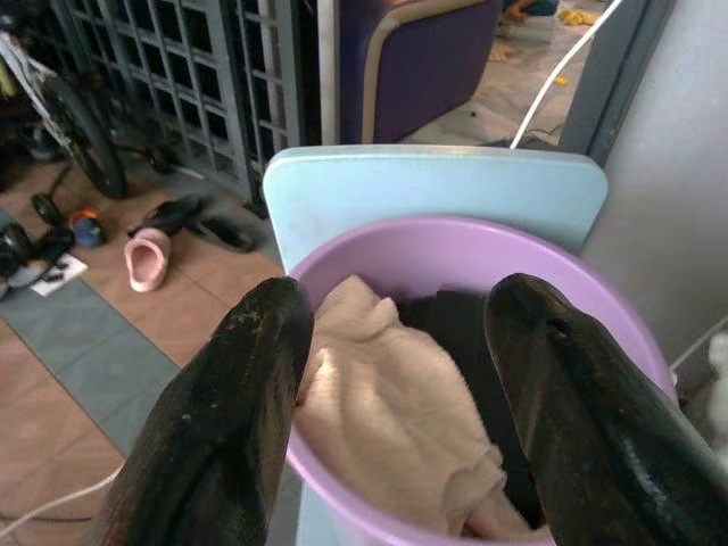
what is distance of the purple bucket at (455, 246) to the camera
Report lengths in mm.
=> 487 mm
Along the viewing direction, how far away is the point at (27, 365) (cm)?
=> 100.9 cm
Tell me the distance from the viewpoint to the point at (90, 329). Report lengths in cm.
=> 107.7 cm
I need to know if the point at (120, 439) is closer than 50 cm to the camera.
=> no
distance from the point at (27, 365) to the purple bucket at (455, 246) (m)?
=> 1.013 m
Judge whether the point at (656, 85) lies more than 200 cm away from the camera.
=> no
